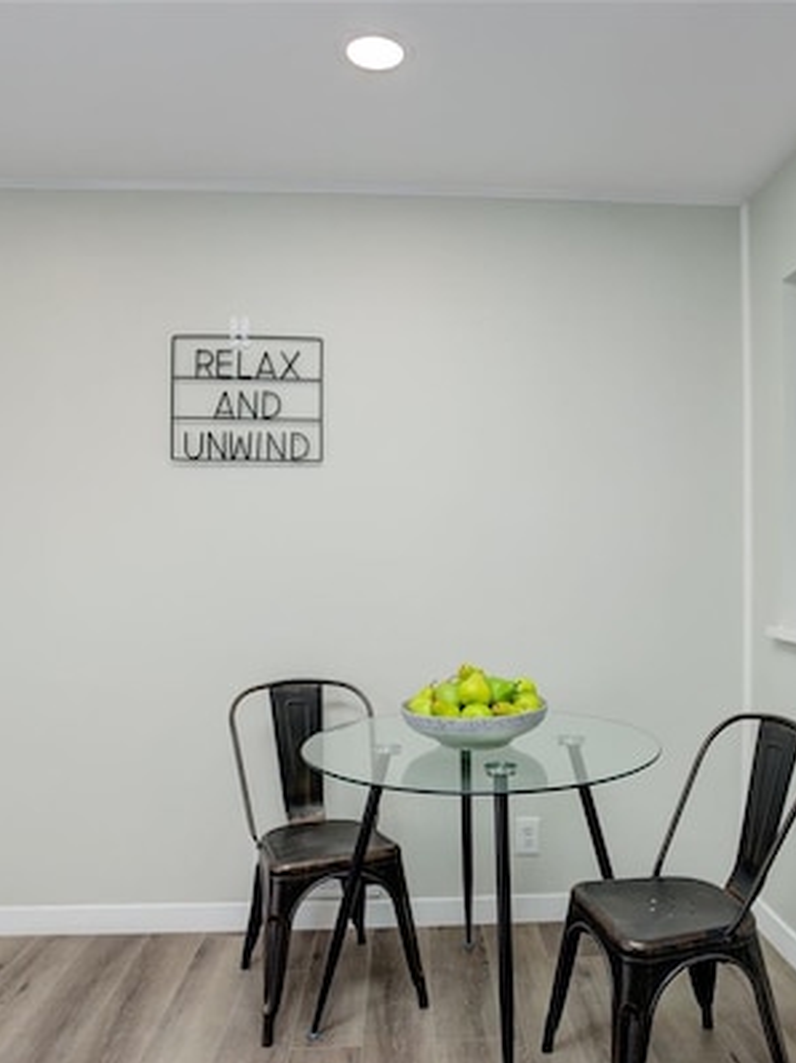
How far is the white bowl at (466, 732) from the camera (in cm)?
200.4
